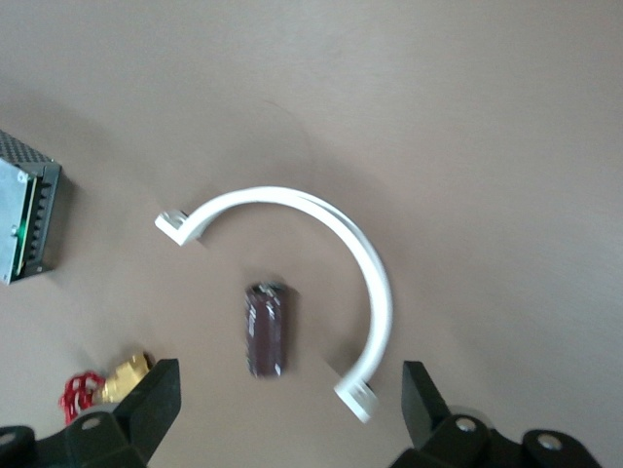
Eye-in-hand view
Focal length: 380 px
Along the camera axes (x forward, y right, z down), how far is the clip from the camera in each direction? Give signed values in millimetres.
(230, 29, 17)
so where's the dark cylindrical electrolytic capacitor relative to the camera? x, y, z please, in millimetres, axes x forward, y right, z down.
(258, -34, 62)
